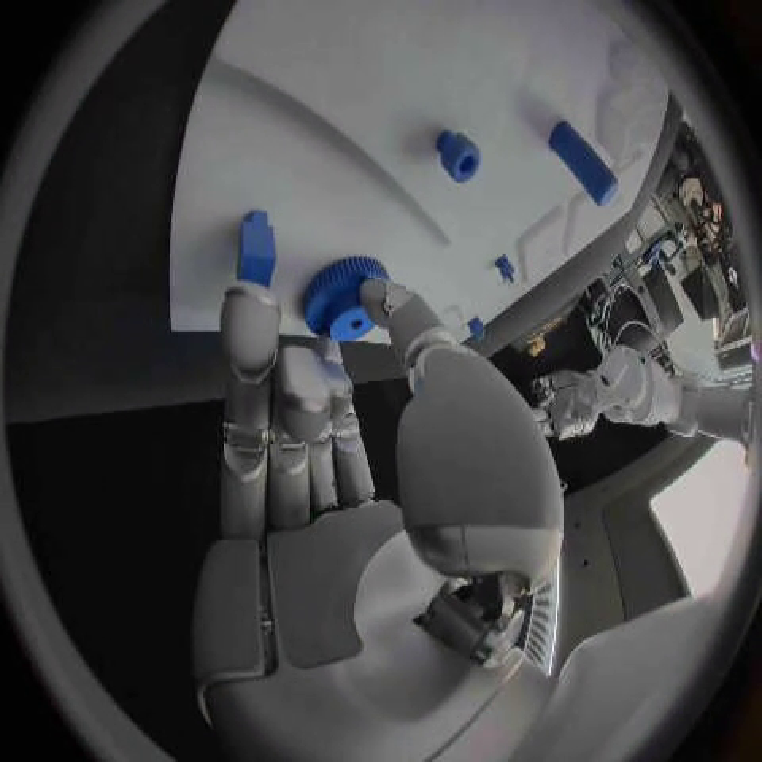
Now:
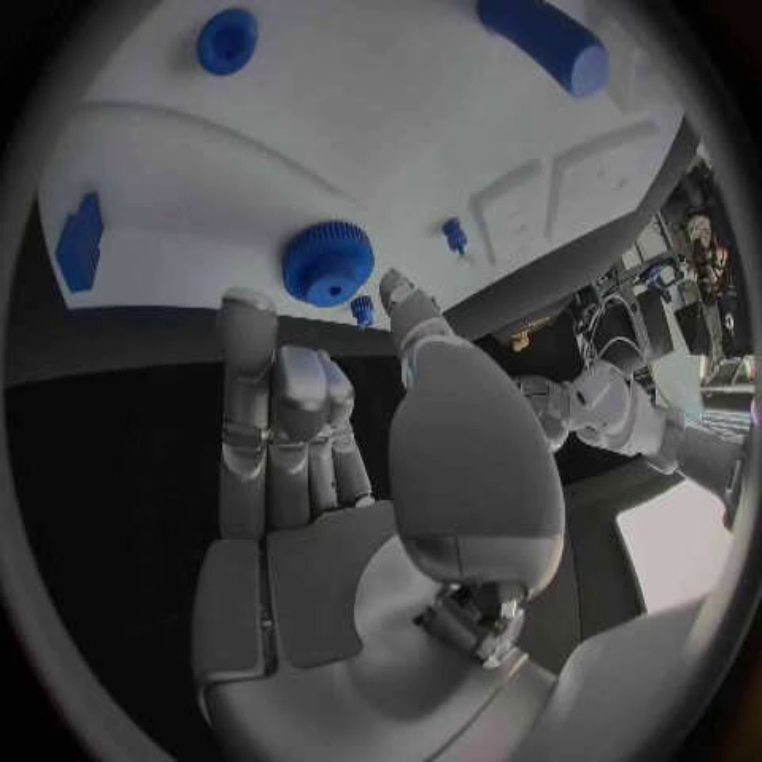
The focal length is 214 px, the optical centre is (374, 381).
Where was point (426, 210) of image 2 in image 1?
[488, 252]
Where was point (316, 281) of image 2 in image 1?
moved
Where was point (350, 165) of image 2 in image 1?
[455, 228]
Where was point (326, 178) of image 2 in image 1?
[438, 236]
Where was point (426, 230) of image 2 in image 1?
[483, 267]
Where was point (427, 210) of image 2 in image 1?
[488, 252]
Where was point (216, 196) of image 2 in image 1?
[361, 241]
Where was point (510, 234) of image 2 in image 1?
[539, 259]
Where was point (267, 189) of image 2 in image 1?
[397, 241]
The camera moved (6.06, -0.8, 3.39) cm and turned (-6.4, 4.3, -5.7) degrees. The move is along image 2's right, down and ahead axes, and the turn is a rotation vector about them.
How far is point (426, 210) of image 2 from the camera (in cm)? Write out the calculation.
Match in image 1: (488, 252)
Lens distortion: too large to triangulate
Estimated depth ~ 11.6 cm
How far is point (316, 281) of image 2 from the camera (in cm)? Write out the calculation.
Match in image 1: it moved, so can't triangulate
Estimated depth ~ 11.6 cm
